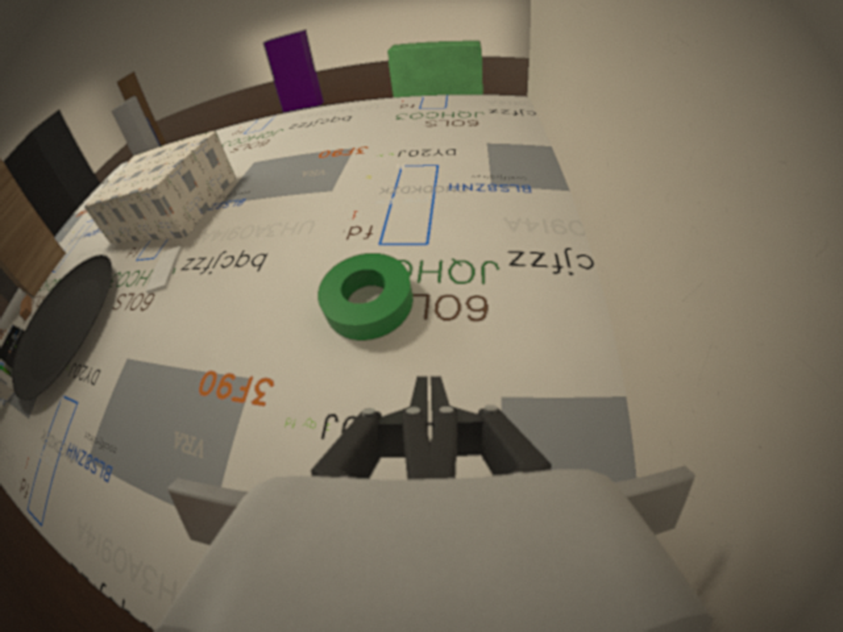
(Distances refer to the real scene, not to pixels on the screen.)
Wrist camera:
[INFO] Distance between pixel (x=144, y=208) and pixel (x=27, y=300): 34.6 cm
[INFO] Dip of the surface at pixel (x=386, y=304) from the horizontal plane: 1°
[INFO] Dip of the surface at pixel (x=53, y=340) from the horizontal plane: 0°
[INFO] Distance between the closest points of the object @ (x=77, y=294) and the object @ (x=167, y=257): 6.1 cm
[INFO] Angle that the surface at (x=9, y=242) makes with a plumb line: 0°
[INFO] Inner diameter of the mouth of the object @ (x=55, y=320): 22.1 cm
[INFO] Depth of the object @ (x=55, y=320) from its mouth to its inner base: 1.3 cm
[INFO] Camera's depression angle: 53°
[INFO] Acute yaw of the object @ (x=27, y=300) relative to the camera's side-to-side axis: 37°
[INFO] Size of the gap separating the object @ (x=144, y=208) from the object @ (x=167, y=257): 2.0 cm
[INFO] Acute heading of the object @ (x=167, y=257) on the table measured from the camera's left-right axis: 80°
